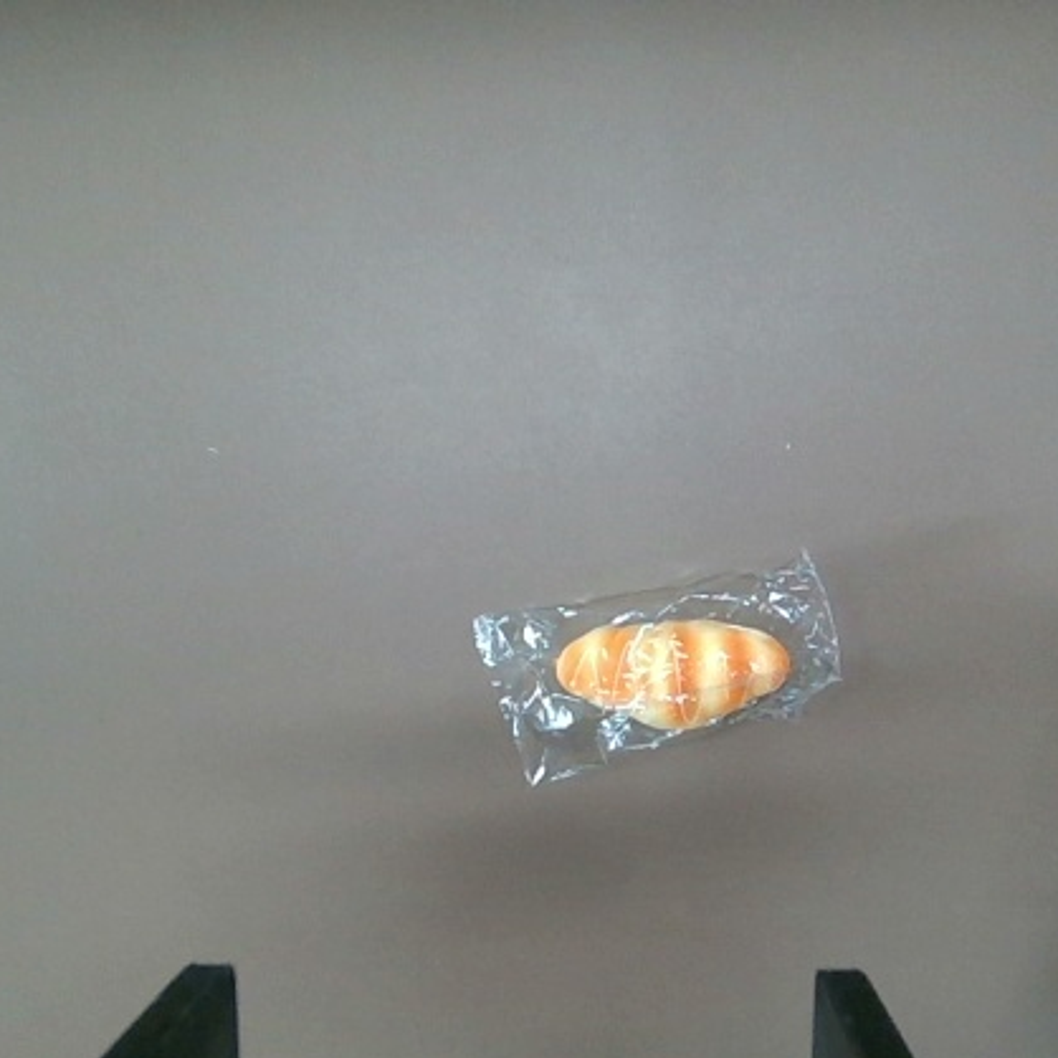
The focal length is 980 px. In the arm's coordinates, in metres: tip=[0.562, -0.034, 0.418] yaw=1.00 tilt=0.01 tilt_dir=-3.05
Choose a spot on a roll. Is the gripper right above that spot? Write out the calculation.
Roll: pixel (661, 669)
Going straight down, the gripper lands at: (571, 599)
Error right in the image ≈ 0.050 m
Error up in the image ≈ -0.034 m
Image right, in the arm's axes = (cos(yaw), sin(yaw)) = (cos(1.00), sin(1.00)) = (0.540, 0.841)
Image up, in the arm's axes = (-sin(yaw), cos(yaw)) = (-0.841, 0.540)
Move = error right · image right + error up · image up = 0.050 · (0.540, 0.841) + (-0.034) · (-0.841, 0.540) = (0.056, 0.024) m
Goal = tip + move = (0.562, -0.034) + (0.056, 0.024) = (0.618, -0.010) m
Length of the move = √(0.056² + 0.024²) = 0.061 m
Lined up (within 0.02 m)? 0.061 ≥ 0.02, so no
